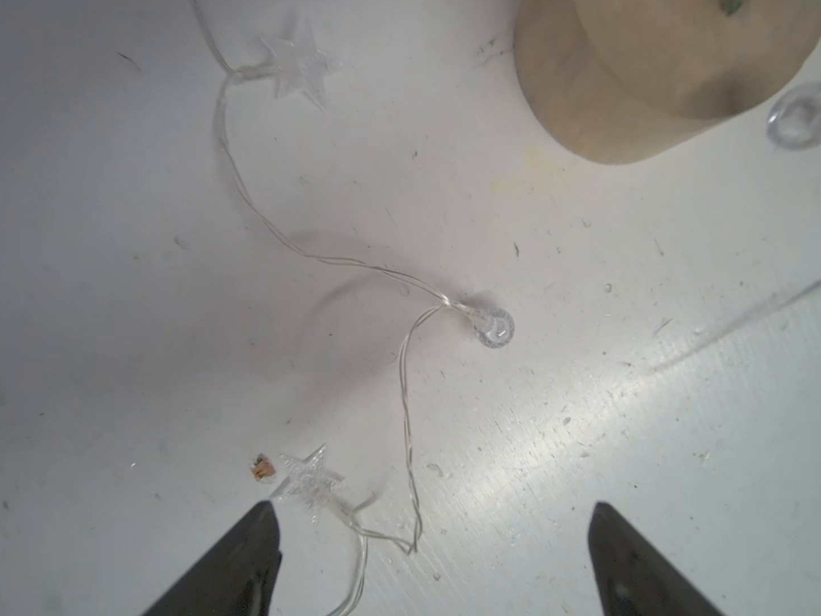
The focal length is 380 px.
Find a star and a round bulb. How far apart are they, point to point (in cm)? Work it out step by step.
Star: at (301, 61), depth ≈ 16.7 cm
Round bulb: at (809, 113), depth ≈ 18.6 cm
Gap in the image plane ≈ 24.4 cm
Depth gap = 18.6 - 16.7 = 1.9 cm
Distance = √(gap in the image plane² + depth gap²) = √(24.4² + 1.9²) = 24.5 cm
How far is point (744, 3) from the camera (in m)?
0.106
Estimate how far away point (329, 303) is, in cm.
17.3
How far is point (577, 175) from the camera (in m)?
0.179
